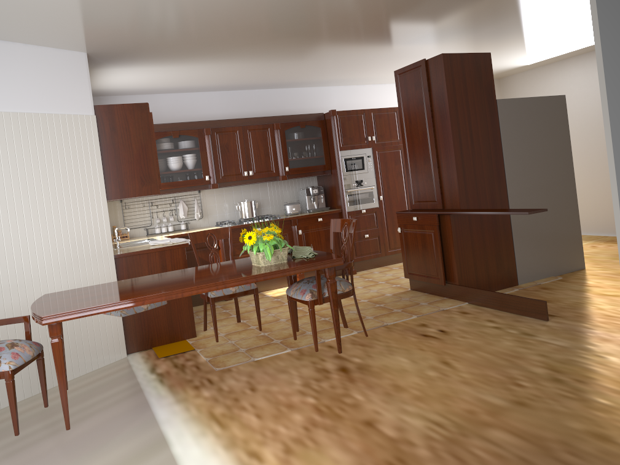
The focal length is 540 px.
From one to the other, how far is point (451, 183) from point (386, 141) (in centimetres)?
222

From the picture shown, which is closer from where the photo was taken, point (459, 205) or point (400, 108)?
point (459, 205)

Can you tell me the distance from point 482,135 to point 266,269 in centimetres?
281

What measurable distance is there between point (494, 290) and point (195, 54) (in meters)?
3.43

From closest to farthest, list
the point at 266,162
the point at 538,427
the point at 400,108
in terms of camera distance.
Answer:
the point at 538,427
the point at 400,108
the point at 266,162

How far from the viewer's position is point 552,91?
765 cm

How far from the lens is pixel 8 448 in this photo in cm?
301

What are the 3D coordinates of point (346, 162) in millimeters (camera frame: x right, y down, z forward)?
(452, -873, 6721)

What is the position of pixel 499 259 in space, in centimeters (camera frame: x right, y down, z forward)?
(174, 25, 503)

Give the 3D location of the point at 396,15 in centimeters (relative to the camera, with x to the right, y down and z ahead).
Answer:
(69, -174, 423)

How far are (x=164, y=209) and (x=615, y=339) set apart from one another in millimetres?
4734

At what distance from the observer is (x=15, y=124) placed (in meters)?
3.72

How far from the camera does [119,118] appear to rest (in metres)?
4.41

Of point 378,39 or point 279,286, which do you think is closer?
point 378,39

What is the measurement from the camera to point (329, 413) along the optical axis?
2942mm

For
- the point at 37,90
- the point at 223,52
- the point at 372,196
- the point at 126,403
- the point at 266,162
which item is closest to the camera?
the point at 126,403

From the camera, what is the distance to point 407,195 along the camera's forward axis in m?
7.11

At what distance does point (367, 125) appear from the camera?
682 cm

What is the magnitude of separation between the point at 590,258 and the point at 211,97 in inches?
186

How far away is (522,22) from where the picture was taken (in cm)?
496

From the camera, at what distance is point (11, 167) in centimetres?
370

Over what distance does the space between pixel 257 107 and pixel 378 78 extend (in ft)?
5.46
